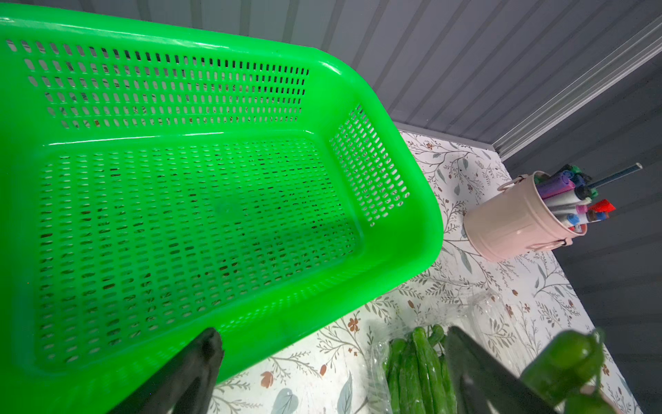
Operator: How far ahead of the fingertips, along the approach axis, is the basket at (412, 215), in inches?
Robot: 6.1 inches.
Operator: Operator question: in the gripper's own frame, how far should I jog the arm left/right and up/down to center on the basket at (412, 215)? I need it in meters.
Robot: Shift 0.088 meters right and 0.032 meters down.
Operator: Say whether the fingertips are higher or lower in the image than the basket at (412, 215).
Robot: The fingertips are lower in the image.
